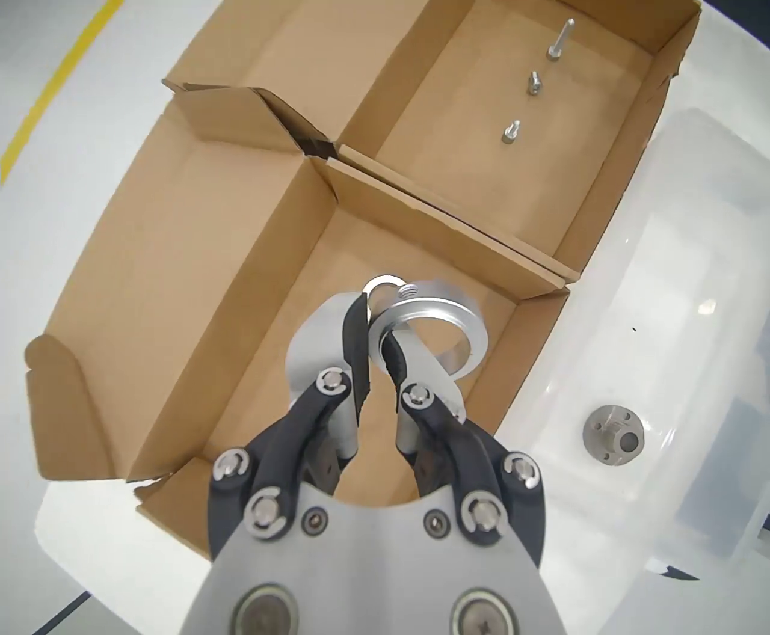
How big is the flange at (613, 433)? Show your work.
Actual size ≈ 5.6 cm
Edges: (613, 404), (613, 466)
Size in the image = 466 − 404 = 62 px
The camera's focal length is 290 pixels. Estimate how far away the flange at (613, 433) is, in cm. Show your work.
Distance = focal length × actual size ÷ size in the image = 290 × 5.6 ÷ 62 = 26.2 cm
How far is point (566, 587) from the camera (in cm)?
26.1
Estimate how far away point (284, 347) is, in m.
0.28
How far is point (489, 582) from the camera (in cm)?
4.9
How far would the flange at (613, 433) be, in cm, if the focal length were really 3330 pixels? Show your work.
Distance = focal length × actual size ÷ size in the image = 3330 × 5.6 ÷ 62 = 300.8 cm
